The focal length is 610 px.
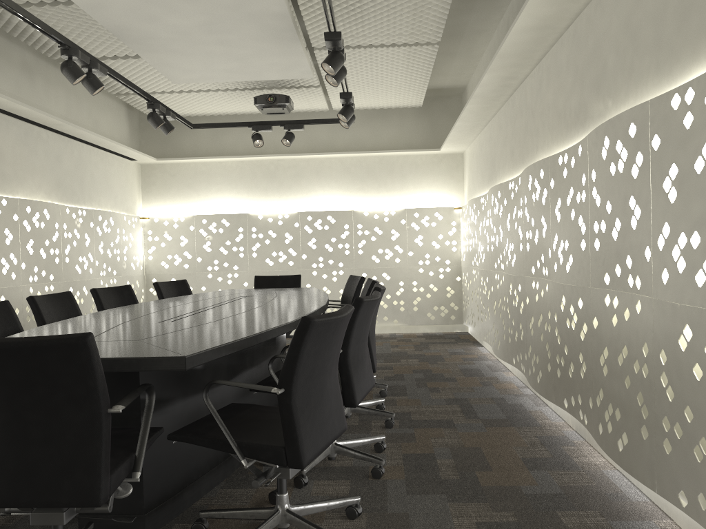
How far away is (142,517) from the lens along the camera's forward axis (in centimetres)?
203

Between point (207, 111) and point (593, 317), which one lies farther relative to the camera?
point (207, 111)

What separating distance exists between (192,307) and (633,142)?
2342 millimetres

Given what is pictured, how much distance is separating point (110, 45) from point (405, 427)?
3.42 meters

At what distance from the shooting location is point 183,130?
703 centimetres

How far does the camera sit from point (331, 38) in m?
3.11

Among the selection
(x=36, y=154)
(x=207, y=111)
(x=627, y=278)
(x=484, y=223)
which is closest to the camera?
(x=627, y=278)

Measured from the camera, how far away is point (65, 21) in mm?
3983

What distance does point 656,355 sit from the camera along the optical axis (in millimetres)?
1999

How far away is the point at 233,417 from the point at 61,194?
402 cm

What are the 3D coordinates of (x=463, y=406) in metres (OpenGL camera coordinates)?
(0.66, -0.85, -3.65)

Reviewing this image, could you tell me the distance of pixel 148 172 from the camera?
7057 mm

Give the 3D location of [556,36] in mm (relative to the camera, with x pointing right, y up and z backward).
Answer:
(1049, 1177, -3148)

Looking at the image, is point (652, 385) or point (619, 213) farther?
point (619, 213)

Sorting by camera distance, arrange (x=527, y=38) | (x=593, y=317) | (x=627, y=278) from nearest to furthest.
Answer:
(x=627, y=278), (x=593, y=317), (x=527, y=38)

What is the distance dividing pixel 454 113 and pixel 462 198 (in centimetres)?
96

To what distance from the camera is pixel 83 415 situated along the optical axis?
1.56 metres

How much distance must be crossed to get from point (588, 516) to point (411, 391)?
199 centimetres

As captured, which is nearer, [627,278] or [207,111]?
[627,278]

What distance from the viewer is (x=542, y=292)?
367 centimetres

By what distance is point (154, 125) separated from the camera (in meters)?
4.45

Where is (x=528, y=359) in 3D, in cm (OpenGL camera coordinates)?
(108, -58, -375)

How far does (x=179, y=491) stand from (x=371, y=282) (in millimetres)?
1913
